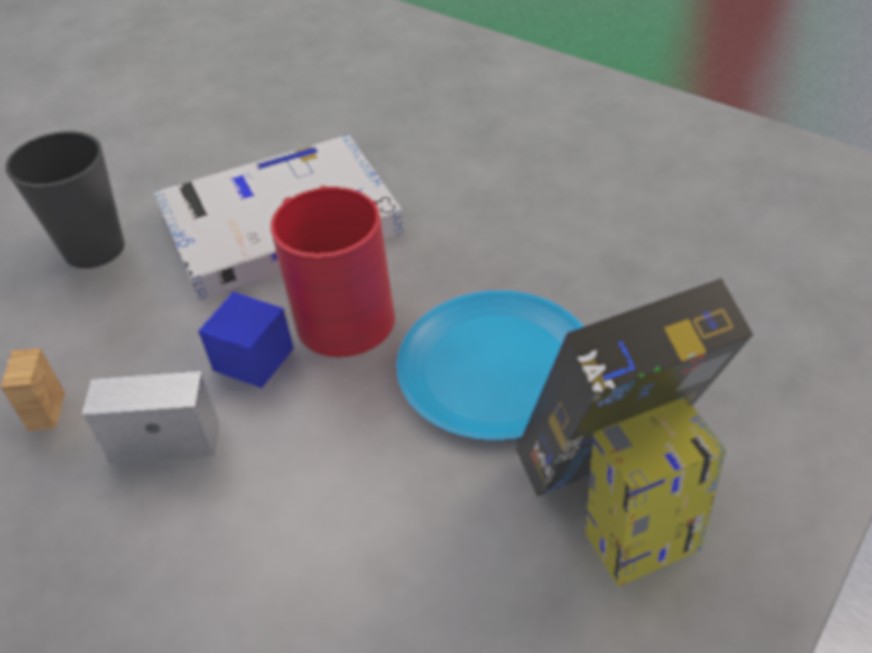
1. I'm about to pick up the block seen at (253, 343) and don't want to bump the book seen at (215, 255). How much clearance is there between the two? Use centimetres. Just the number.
5.5
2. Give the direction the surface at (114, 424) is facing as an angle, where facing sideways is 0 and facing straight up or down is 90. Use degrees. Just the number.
0
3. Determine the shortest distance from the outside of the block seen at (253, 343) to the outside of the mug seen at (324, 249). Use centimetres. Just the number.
0.7
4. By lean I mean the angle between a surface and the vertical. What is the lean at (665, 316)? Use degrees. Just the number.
70
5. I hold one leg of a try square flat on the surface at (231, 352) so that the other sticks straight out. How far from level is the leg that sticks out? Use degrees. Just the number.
1
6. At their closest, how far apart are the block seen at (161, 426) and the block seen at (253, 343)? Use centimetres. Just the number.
4.1
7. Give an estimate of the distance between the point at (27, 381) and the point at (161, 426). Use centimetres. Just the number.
10.4
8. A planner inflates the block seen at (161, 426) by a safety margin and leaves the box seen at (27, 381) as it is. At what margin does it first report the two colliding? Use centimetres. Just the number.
4.6
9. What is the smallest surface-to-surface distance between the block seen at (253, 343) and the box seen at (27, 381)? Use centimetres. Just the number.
11.1
